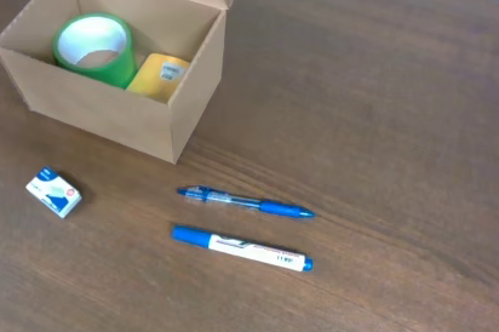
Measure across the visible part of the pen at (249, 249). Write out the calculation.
Actual size: about 14.0 cm
Opposite edges: (172, 231), (312, 265)
Size in the image = sqrt((312 - 172)^2 + (265 - 231)^2) = 144 px
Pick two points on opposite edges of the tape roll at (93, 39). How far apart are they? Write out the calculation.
Actual size: about 9.3 cm
Opposite edges: (59, 32), (133, 57)
Size in the image = sqrt((133 - 59)^2 + (57 - 32)^2) = 78 px
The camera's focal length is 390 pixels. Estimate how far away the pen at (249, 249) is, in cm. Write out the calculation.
Distance from the camera = focal length * actual size / size in the image = 390 * 14.0 / 144 = 37.9 cm
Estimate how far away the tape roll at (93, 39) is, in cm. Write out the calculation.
Distance from the camera = focal length * actual size / size in the image = 390 * 9.3 / 78 = 46.5 cm
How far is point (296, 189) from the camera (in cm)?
42.4
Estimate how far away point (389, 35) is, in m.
0.52
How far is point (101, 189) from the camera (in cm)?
42.7
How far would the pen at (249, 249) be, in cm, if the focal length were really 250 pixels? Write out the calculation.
Distance from the camera = focal length * actual size / size in the image = 250 * 14.0 / 144 = 24.3 cm
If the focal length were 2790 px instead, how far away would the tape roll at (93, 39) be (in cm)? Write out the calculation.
Distance from the camera = focal length * actual size / size in the image = 2790 * 9.3 / 78 = 332.7 cm
